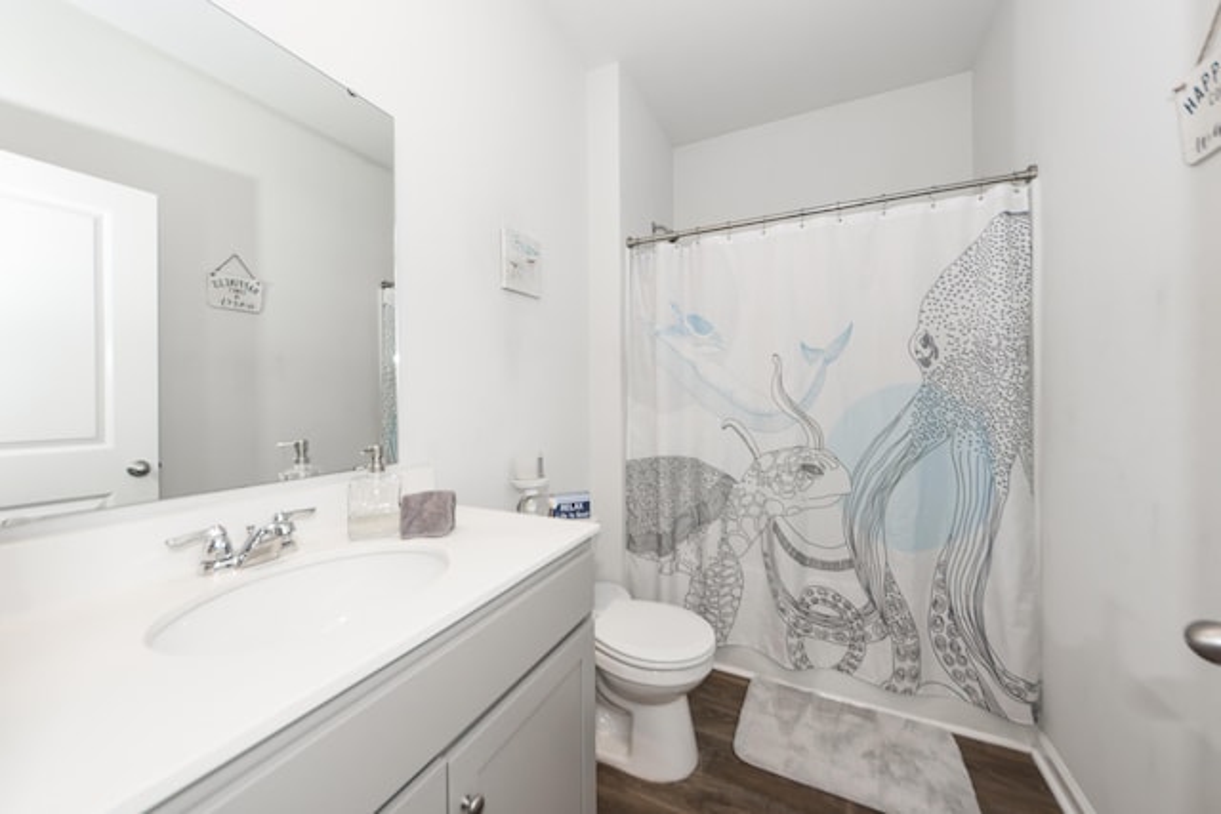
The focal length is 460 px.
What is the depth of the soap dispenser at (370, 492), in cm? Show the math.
Edges: (374, 444), (373, 539)
True size ~ 20.5 cm
Apparent size = sqrt((374 - 373)**2 + (539 - 444)**2) = 95 px
Distance from the camera = focal length * true size / apparent size = 460 * 20.5 / 95 = 99.3 cm
